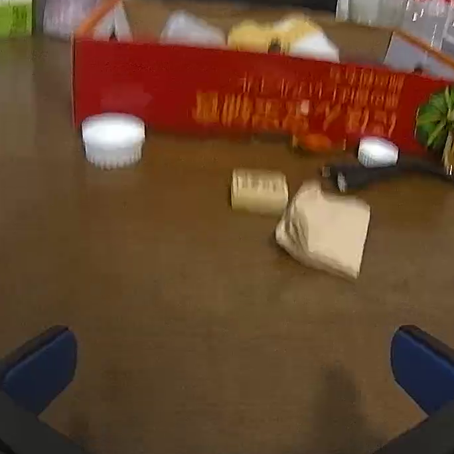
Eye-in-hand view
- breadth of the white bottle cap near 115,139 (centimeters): 3.9
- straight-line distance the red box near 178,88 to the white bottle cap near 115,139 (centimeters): 6.3
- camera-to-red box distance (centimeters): 33.7
